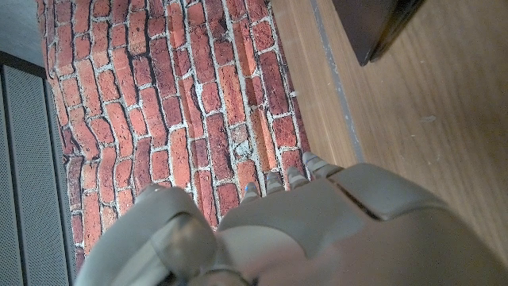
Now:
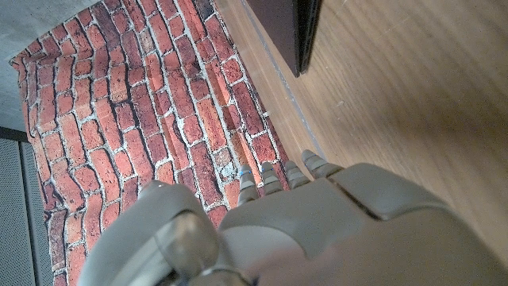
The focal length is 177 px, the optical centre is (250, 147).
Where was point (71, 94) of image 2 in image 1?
[89, 38]
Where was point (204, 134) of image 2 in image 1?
[222, 105]
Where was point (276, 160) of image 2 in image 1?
[296, 147]
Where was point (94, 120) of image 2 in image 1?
[111, 70]
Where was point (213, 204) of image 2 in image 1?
[223, 180]
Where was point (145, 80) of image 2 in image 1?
[166, 33]
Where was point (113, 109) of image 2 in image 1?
[131, 61]
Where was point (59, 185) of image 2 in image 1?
[77, 132]
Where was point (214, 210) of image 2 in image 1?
[224, 186]
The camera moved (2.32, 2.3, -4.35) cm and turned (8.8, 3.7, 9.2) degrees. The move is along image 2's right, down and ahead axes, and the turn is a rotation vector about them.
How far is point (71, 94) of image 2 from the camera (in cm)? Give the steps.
Same point in image 1: (89, 38)
Lens distortion: small, but non-square pixels can throw off triangulation
Estimated depth ≈ 67.2 cm
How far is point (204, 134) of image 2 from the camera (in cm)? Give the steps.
Same point in image 1: (222, 105)
Lens distortion: small
Without the rotation = (222, 105) rotated by (-8.8, -3.7, -9.2) degrees = (207, 138)
Parallax in y = 138 - 134 = 4 px, too small to triangulate
Estimated depth ≈ 60.9 cm
